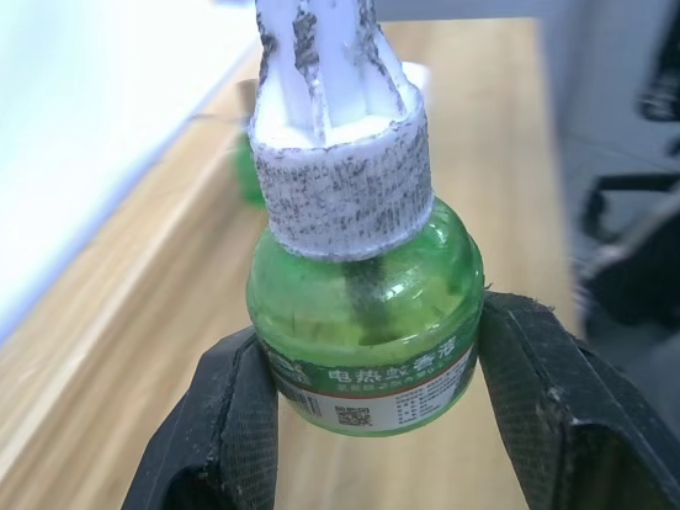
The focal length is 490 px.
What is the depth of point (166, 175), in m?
0.31
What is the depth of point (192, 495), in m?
0.06
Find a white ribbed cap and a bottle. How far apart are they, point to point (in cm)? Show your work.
White ribbed cap: at (338, 128), depth ≈ 5.9 cm
Bottle: at (365, 290), depth ≈ 7.0 cm
Difference in the image plane ≈ 2.0 cm
Depth difference = 7.0 - 5.9 = 1.1 cm
Total distance = √(difference in the image plane² + depth difference²) = √(2.0² + 1.1²) = 2.3 cm
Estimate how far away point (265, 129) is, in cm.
6.1
